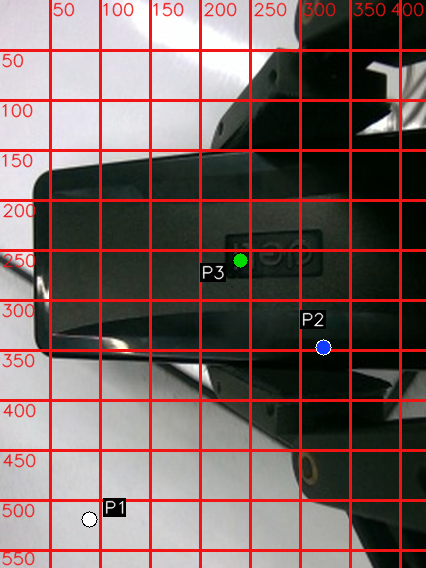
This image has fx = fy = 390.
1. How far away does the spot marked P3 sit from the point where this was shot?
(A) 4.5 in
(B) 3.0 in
B
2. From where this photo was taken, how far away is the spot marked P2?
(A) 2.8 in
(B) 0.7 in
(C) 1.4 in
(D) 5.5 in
A
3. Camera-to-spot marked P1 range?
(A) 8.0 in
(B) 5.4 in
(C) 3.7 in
B
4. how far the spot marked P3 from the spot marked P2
0.9 in
